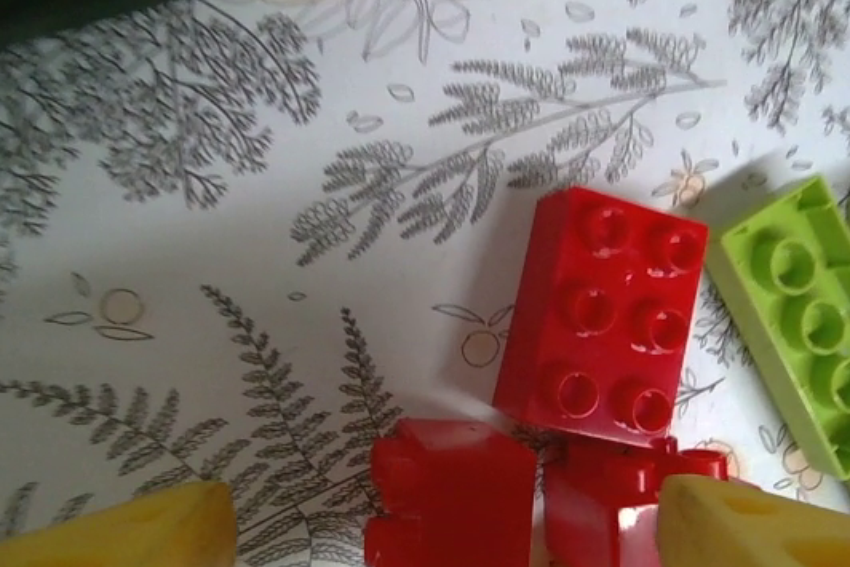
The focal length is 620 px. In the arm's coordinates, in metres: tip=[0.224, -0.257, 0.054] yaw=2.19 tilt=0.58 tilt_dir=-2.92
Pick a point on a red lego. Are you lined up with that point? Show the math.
Red lego: pixel (448, 553)
Going straight down, the gripper lands at: (433, 493)
Gap right in the image ≈ 0.002 m
Gap up in the image ≈ -0.010 m
Image right, in the arm's axes = (cos(yaw), sin(yaw)) = (cos(2.19), sin(2.19)) = (-0.580, 0.814)
Image up, in the arm's axes = (-sin(yaw), cos(yaw)) = (-0.814, -0.580)
Move = gap right × image right + gap up × image up = 0.002 × (-0.580, 0.814) + (-0.010) × (-0.814, -0.580) = (0.007, 0.007) m
Target = tip + move = (0.224, -0.257) + (0.007, 0.007) = (0.231, -0.250) m
Length of the move = √(0.007² + 0.007²) = 0.010 m
Lined up (within 0.02 m)? 0.010 < 0.02, so yes
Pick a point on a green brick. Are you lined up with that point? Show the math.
Green brick: pixel (791, 277)
Going straight down, the gripper lands at: (433, 493)
Gap right in the image ≈ 0.093 m
Gap up in the image ≈ 0.037 m
Image right, in the arm's axes = (cos(yaw), sin(yaw)) = (cos(2.19), sin(2.19)) = (-0.580, 0.814)
Image up, in the arm's axes = (-sin(yaw), cos(yaw)) = (-0.814, -0.580)
Move = gap right × image right + gap up × image up = 0.093 × (-0.580, 0.814) + 0.037 × (-0.814, -0.580) = (-0.084, 0.054) m
Target = tip + move = (0.224, -0.257) + (-0.084, 0.054) = (0.140, -0.203) m
Length of the move = √((-0.084)² + 0.054²) = 0.100 m
Lined up (within 0.02 m)? 0.100 ≥ 0.02, so no
